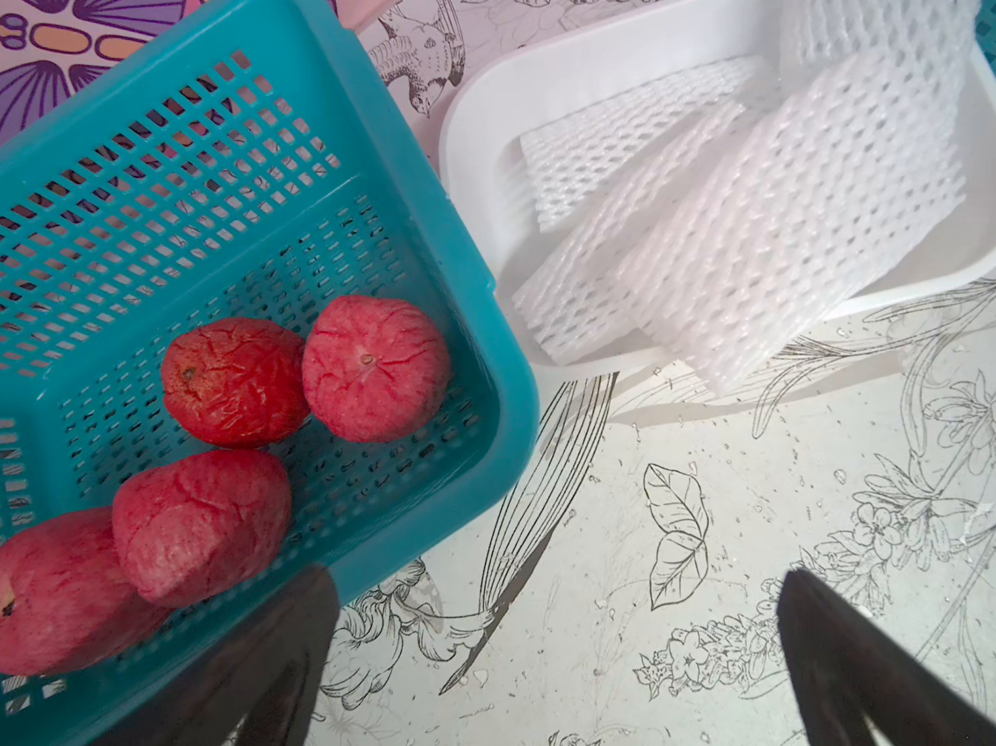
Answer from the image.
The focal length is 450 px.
<question>which side of the image does the bare round red apple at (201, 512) need to move toward to line up with the gripper?</question>
<answer>right</answer>
<question>In terms of the image's left and right, which way does the teal plastic basket at (228, 185) go to reach the white plastic tub at (708, 25)?</question>
<answer>right</answer>
<question>In which vertical direction, as seen in the image, should the gripper move to get closer to the teal plastic basket at (228, 185)?</question>
<answer>up</answer>
<question>In which vertical direction, as seen in the image, should the gripper move to get closer to the white plastic tub at (708, 25)?</question>
<answer>up</answer>
<question>Picture-wise, does getting the bare round red apple to the teal plastic basket at (228, 185) require moving it down or up?</question>
<answer>up</answer>
